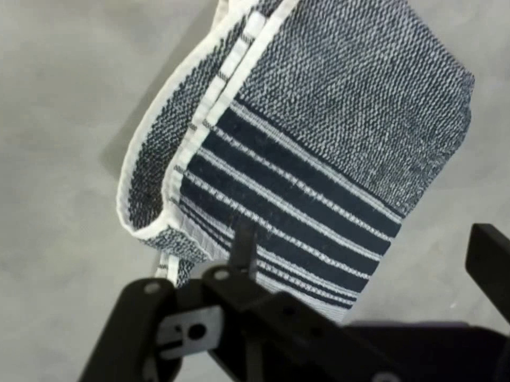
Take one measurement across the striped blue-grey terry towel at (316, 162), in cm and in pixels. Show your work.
Actual span ≈ 20.5 cm
Edges: (176, 68), (402, 219)
Span in the image = sqrt((402 - 176)^2 + (219 - 68)^2) = 272 px
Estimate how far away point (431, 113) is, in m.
0.279
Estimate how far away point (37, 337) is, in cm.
29.5
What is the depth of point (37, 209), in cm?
25.7
